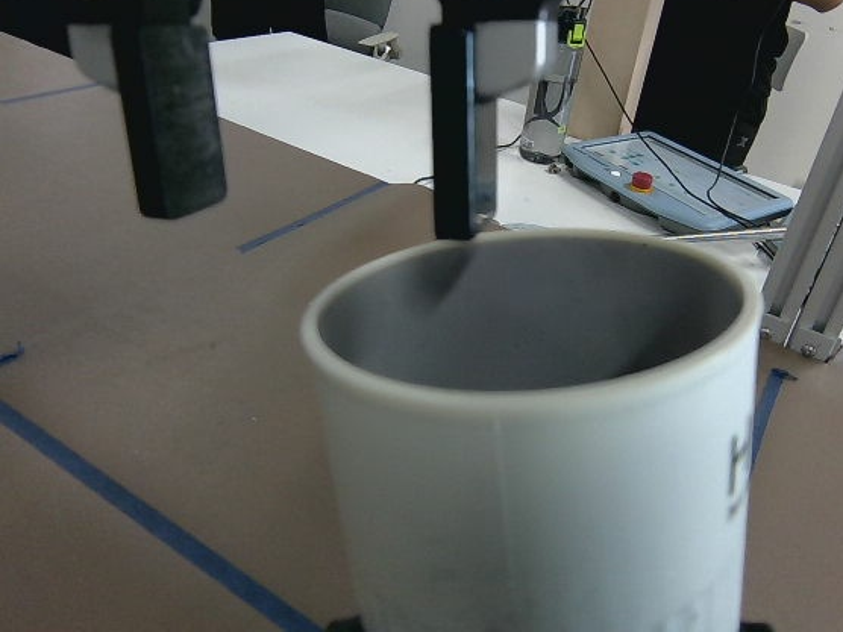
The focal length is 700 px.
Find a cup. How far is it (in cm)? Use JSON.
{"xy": [578, 370], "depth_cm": 15.6}
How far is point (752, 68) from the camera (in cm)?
142.2
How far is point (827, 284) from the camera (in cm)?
50.2
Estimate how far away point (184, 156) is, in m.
0.139
